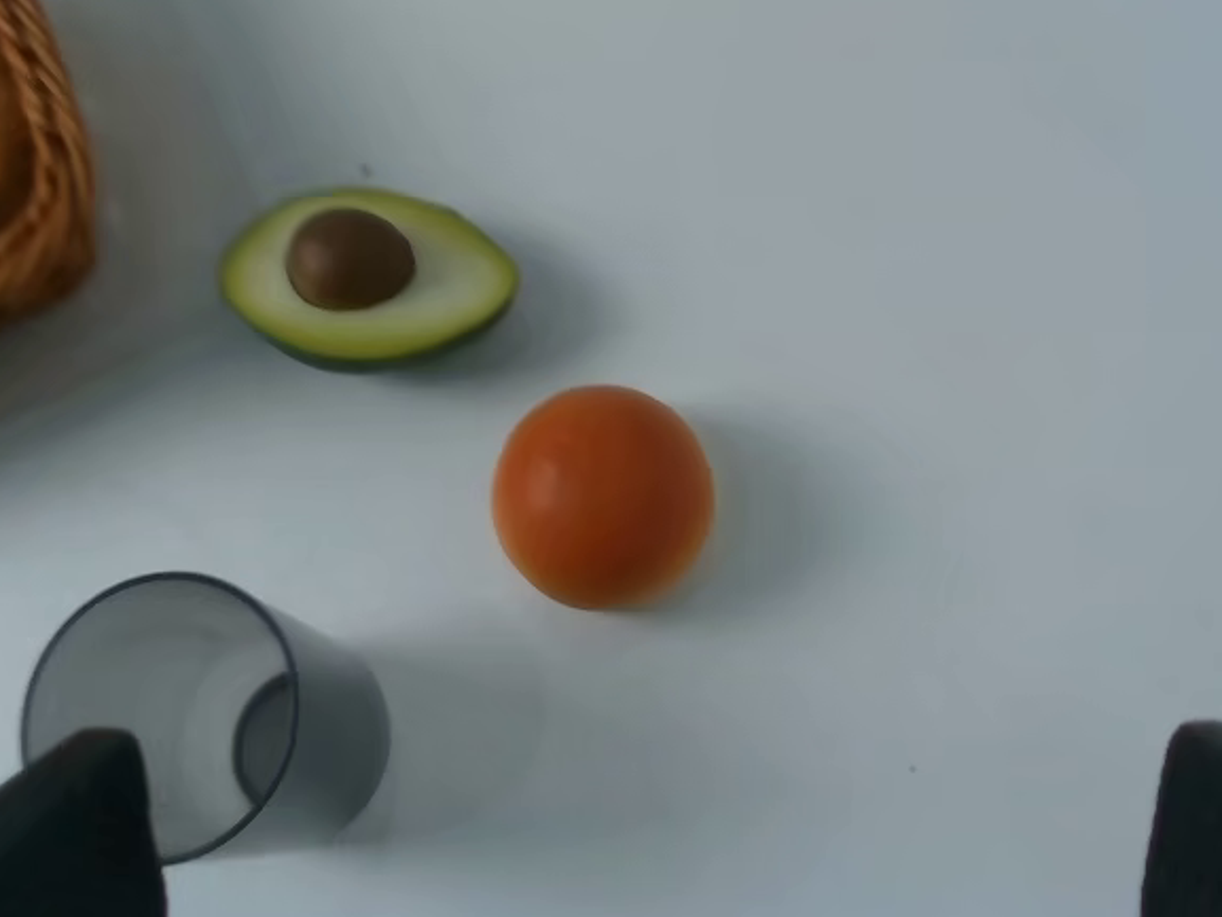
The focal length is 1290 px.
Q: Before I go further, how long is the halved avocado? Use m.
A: Based on the photo, the length of the halved avocado is estimated at 0.092 metres.
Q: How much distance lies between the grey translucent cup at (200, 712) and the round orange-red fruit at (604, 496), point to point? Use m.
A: Straight-line distance, the grey translucent cup to the round orange-red fruit: 0.142 metres.
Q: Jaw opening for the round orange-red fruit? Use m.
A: From the image, the width of the round orange-red fruit is estimated at 0.066 metres.
